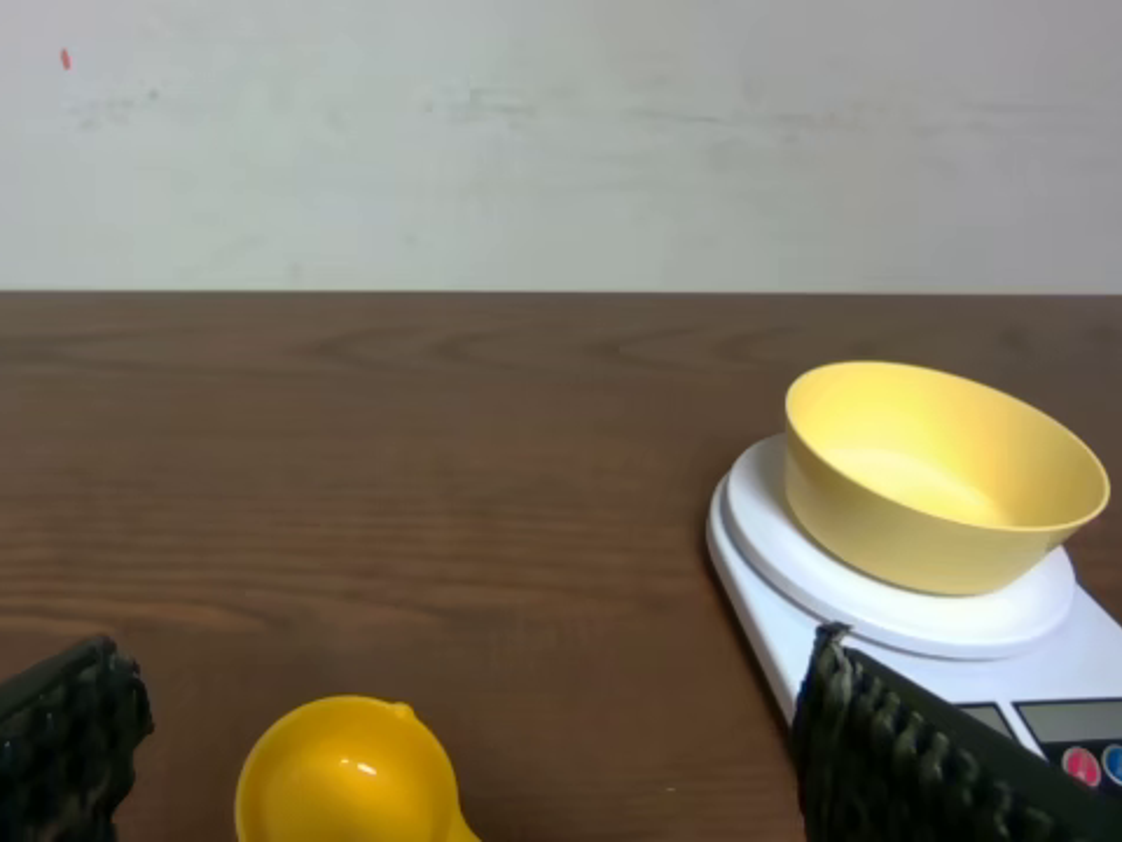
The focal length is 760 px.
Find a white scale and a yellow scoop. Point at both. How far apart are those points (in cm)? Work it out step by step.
White scale: pixel (1022, 653), depth ~ 28.5 cm
Yellow scoop: pixel (347, 773), depth ~ 24.2 cm
Offset in the image plane ~ 25.0 cm
Depth offset = 28.5 - 24.2 = 4.3 cm
Straight-line distance = sqrt(offset in the image plane**2 + depth offset**2) = sqrt(25.0**2 + 4.3**2) = 25.4 cm
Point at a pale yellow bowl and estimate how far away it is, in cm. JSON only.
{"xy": [945, 482], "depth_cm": 34.1}
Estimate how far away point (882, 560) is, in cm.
28.7
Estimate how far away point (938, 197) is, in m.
0.61
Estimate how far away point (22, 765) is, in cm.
7.4
